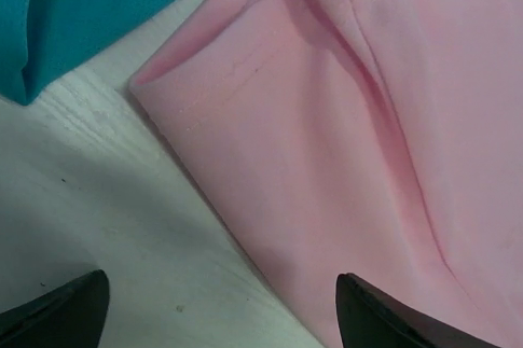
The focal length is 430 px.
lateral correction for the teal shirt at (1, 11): 5 centimetres to the left
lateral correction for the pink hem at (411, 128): 9 centimetres to the right
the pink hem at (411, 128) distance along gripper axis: 10 centimetres
